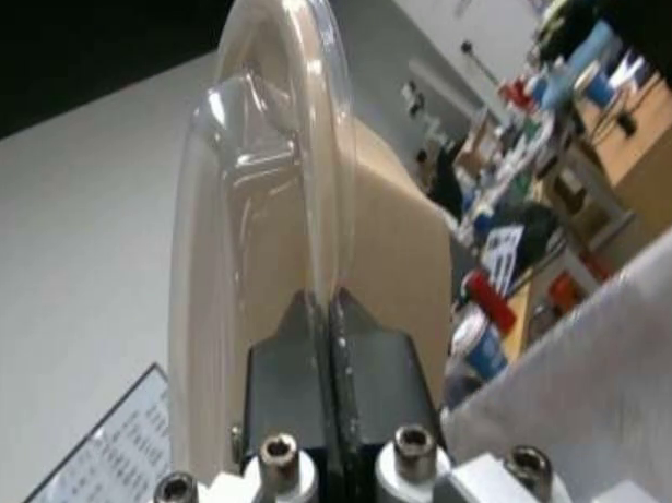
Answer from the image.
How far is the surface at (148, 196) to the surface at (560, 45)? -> About 2.66 m, straight-line.
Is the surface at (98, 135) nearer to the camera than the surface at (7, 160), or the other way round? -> The surface at (7, 160), by the look of it.
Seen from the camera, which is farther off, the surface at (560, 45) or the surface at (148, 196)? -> Looks like the surface at (148, 196).
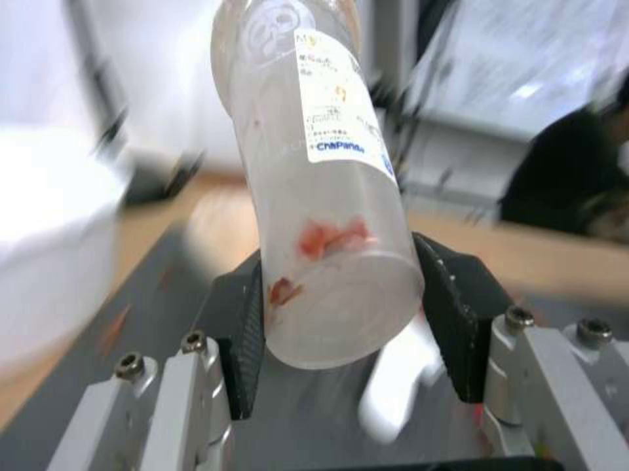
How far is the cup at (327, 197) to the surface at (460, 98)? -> About 2.79 m, straight-line.
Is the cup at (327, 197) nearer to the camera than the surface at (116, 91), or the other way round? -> The cup at (327, 197), by the look of it.
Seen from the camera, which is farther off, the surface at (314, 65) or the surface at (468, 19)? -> Looks like the surface at (468, 19).
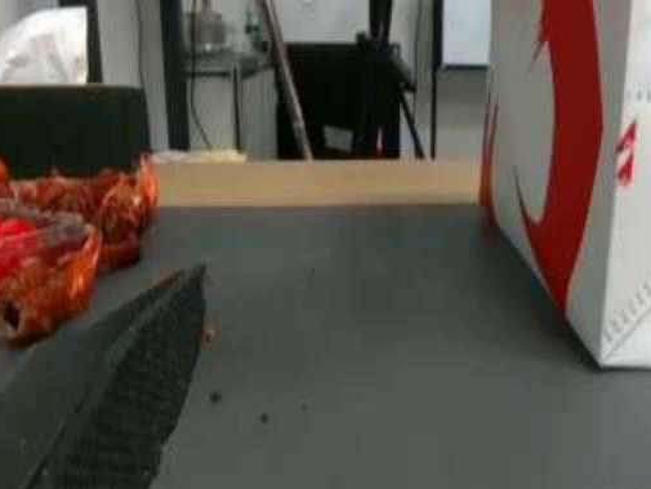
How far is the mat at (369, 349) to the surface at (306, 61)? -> About 2.67 m, straight-line.
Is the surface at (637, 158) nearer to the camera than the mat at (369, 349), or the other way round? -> The surface at (637, 158), by the look of it.
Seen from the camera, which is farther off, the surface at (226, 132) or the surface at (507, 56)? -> Looks like the surface at (226, 132).
